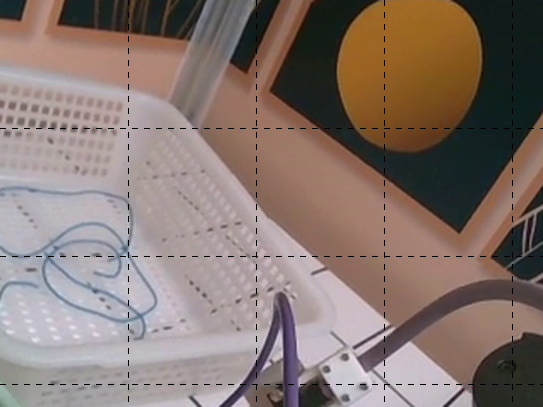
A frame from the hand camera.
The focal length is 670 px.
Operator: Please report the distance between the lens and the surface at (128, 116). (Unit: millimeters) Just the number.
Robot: 675
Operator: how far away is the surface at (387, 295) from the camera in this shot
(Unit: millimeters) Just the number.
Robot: 798
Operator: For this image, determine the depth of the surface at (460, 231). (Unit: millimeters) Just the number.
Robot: 733
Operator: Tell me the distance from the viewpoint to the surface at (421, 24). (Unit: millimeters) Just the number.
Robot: 736
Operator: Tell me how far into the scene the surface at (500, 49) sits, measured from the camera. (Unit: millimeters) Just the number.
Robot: 687
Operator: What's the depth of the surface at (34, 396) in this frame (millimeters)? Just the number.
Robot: 388
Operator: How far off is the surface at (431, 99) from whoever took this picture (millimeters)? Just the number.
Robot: 738
